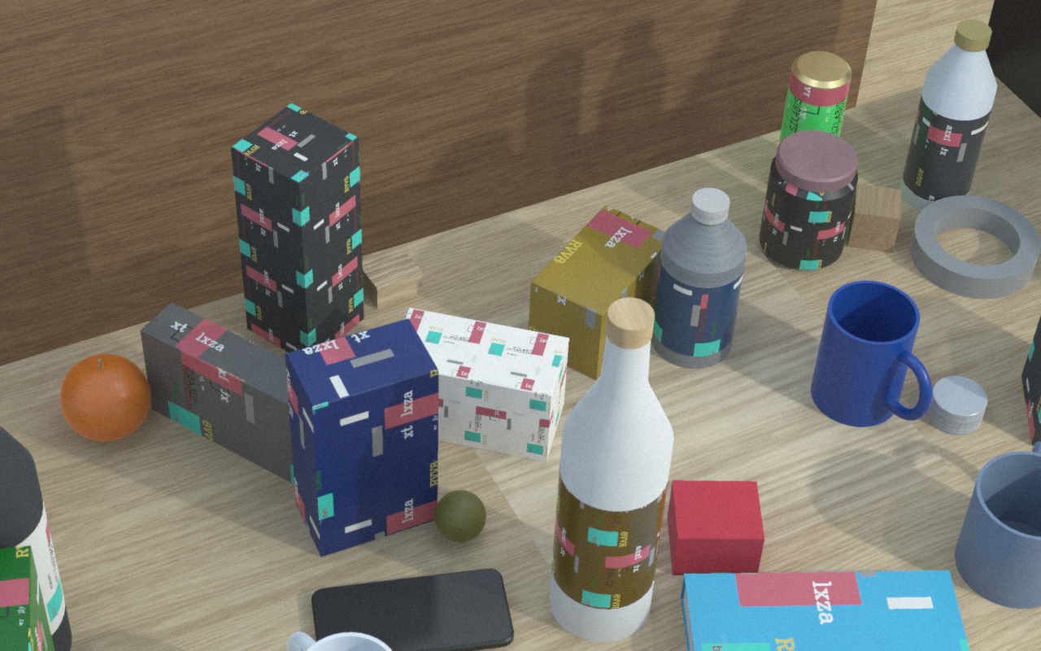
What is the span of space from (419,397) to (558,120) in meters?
0.684

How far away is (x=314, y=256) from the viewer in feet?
4.983

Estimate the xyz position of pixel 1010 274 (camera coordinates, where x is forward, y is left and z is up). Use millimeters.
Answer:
(1669, -428, 44)

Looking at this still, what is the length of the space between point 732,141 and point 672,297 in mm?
621

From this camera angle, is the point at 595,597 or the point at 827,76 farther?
the point at 827,76

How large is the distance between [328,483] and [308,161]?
25.4 centimetres

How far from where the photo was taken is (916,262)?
5.593ft

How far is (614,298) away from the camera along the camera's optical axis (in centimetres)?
155.2

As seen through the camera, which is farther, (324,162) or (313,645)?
(324,162)

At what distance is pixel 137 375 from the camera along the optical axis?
4.933 ft

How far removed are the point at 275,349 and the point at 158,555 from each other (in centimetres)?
23.1

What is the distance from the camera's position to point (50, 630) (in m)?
1.338

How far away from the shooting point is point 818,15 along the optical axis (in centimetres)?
207.1

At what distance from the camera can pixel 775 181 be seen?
1.649 m

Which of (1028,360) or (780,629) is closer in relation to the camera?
(780,629)

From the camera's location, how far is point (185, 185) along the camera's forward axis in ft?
5.967

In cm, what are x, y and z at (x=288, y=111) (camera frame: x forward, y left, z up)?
(151.3, 18.4, 17.0)
